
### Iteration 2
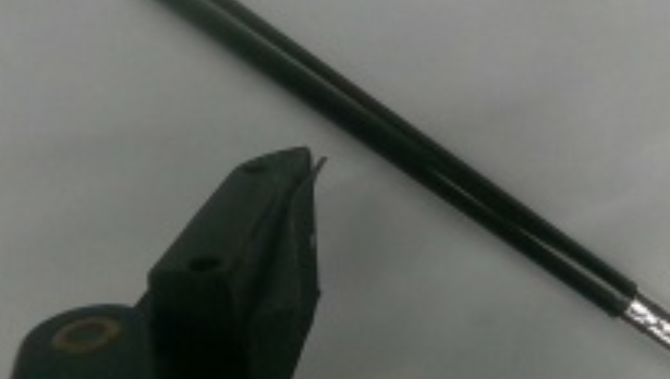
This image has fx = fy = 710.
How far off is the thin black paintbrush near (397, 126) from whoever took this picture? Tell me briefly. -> About 11.9 centimetres.

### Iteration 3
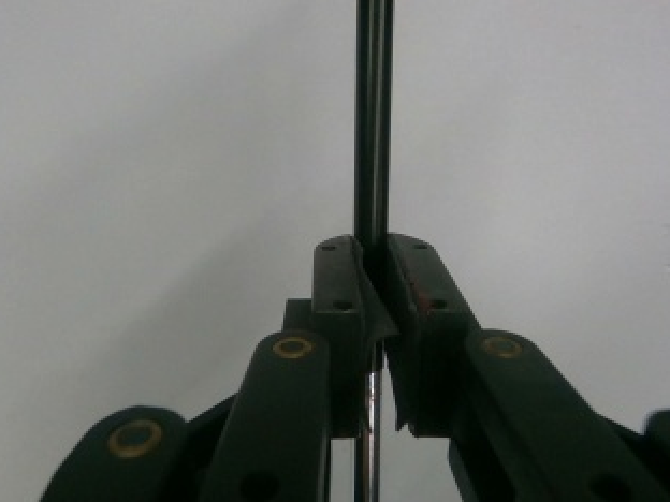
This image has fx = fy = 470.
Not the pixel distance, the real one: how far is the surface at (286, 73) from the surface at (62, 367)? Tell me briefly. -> Estimated: 13.6 centimetres.
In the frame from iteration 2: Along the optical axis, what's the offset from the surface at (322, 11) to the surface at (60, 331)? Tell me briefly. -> -4.8 centimetres, approximately.
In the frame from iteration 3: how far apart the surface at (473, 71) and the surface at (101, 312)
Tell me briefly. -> My estimate is 16.8 centimetres.
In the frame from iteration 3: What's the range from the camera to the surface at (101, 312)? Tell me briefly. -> 16.7 centimetres or so.
